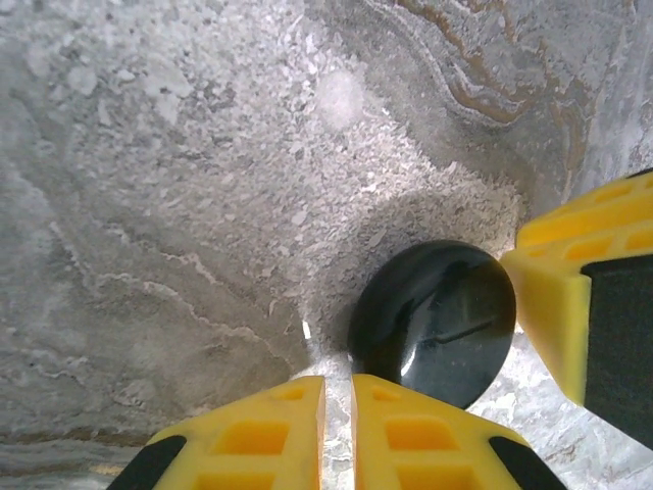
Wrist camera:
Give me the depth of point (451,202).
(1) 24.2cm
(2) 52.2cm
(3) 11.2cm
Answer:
3
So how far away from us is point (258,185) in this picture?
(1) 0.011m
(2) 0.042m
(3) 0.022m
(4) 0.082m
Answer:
4
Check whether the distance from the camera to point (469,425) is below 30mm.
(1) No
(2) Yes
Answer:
1
